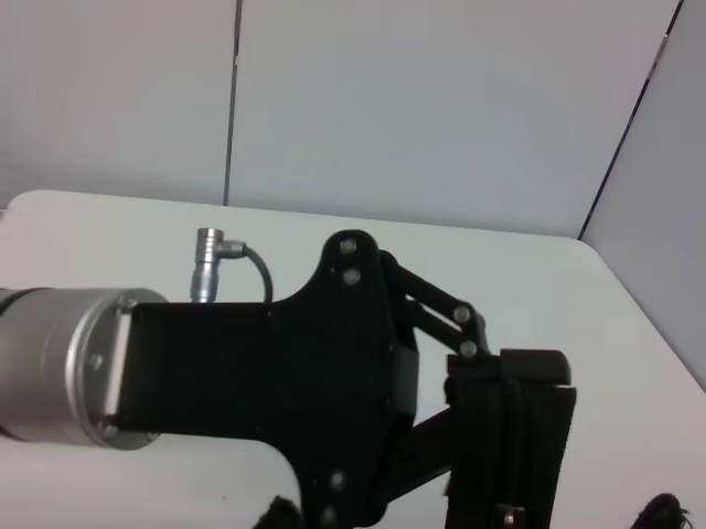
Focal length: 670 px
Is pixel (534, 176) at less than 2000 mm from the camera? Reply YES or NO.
YES
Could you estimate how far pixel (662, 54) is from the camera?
647 mm
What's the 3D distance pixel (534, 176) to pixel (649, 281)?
158 mm
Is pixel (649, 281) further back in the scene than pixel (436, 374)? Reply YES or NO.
YES
